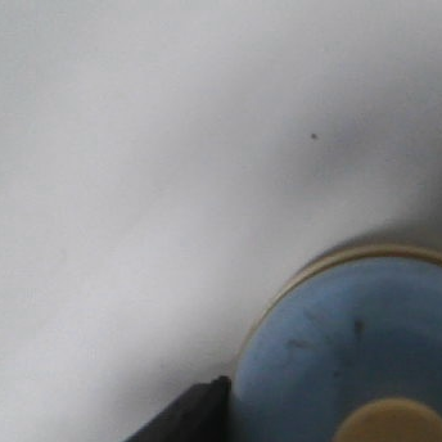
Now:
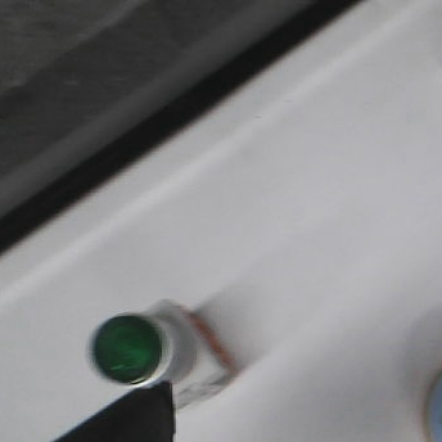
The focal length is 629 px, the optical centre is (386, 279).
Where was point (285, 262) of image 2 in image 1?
out of view
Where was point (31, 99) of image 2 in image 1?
out of view
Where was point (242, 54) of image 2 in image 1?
out of view
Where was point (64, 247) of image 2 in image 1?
out of view
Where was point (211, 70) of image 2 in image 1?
out of view
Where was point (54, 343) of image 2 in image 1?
out of view
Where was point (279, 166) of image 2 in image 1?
out of view
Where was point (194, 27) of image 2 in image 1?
out of view
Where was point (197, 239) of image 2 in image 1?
out of view
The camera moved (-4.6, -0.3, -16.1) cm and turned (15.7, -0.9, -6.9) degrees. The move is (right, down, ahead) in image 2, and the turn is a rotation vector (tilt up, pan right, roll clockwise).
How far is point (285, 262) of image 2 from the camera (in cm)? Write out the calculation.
Match in image 1: out of view, so can't triangulate
Depth ≈ 30.1 cm
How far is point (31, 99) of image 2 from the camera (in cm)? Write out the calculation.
Match in image 1: out of view, so can't triangulate
Depth ≈ 22.3 cm
